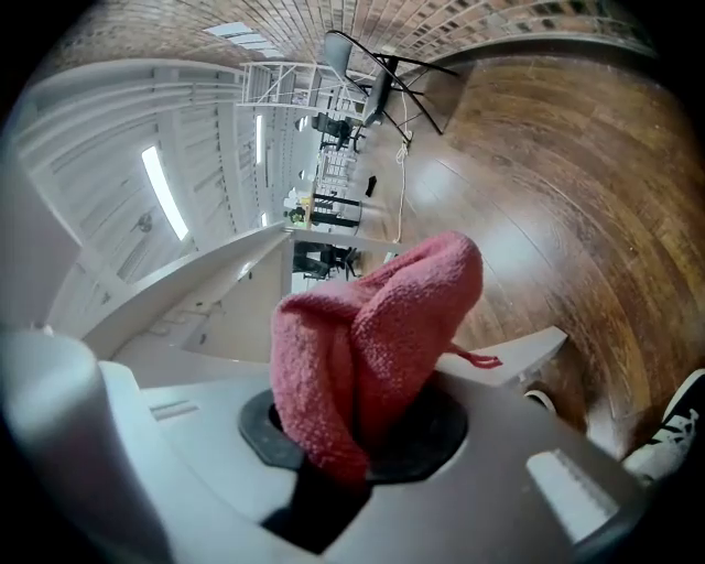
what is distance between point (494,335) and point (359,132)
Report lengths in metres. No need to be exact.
Roughly 3.9m.
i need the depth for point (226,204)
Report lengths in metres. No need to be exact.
It's about 3.1m away.
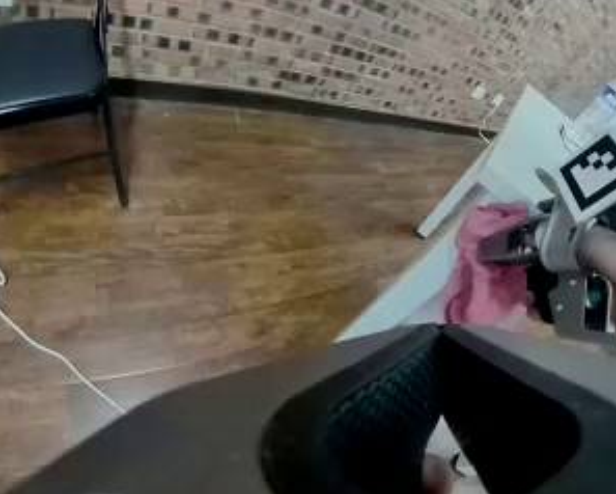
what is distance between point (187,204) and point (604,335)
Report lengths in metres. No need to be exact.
Roughly 1.1m.
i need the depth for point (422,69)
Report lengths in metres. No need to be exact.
It's about 1.4m away.
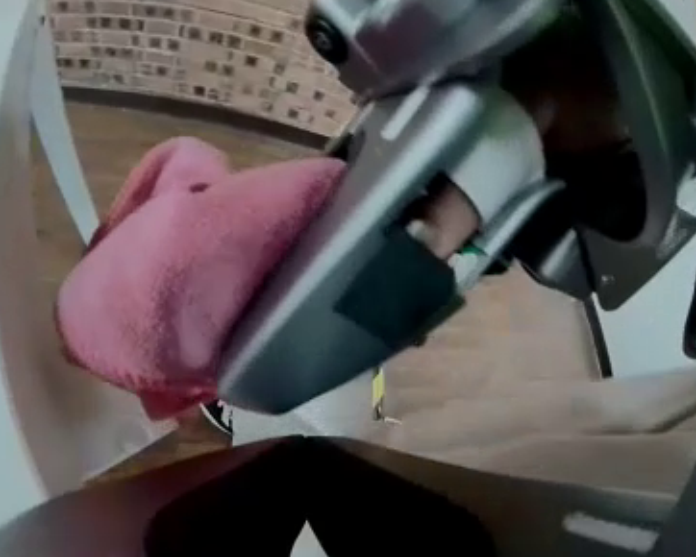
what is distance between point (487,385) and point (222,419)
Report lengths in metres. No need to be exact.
Roughly 1.1m.
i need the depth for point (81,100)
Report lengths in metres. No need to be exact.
It's about 0.8m away.
